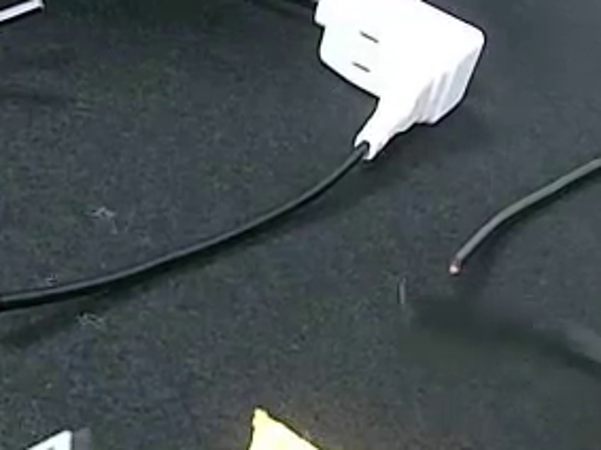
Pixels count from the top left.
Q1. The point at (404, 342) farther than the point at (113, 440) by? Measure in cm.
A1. approx. 4.5 centimetres

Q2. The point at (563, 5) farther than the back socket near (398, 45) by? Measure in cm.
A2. approx. 8.9 centimetres

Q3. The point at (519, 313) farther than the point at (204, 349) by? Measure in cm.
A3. approx. 3.8 centimetres

